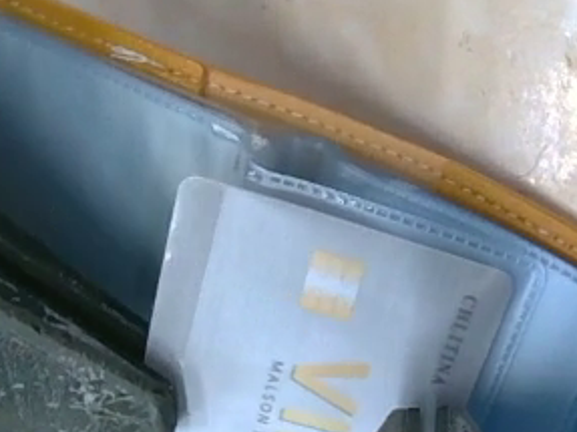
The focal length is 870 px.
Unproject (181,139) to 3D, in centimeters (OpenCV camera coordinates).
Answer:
(-1.7, -1.2, 15.3)

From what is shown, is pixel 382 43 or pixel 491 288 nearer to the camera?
pixel 491 288

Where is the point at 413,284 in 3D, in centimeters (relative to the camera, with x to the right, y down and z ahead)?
(2.0, 1.1, 13.7)

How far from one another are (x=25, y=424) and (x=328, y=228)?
6.1 cm

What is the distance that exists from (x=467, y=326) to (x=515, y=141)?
0.100 ft

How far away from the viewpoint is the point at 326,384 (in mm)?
146

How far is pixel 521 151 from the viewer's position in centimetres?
13.6

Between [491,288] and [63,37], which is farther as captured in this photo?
[63,37]

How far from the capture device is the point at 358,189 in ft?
0.475

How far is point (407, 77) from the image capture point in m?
0.151

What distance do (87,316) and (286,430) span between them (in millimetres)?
38

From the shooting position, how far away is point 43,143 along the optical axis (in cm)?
16.4

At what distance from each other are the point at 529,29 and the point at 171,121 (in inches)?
2.39

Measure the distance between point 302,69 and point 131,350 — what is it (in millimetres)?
61

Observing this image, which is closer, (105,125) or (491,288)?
(491,288)

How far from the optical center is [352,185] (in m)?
0.145

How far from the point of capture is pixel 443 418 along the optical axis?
12.8 cm

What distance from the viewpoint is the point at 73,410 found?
14.9cm

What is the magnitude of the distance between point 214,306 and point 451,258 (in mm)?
39

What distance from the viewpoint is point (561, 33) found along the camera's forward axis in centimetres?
12.7

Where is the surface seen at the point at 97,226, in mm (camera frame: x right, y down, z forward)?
(-33, 2, 162)
